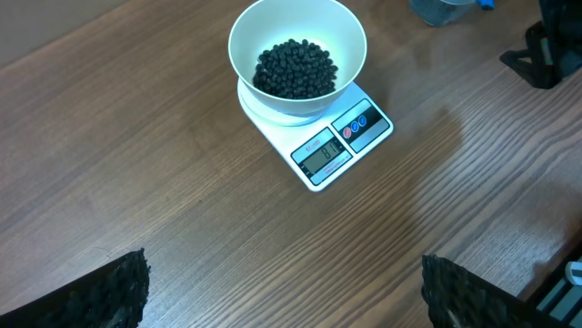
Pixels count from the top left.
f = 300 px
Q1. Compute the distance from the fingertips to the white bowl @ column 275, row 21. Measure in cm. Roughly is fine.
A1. around 38 cm

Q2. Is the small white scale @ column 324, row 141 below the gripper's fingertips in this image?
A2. no

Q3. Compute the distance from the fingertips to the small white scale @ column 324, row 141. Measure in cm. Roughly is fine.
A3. around 31 cm

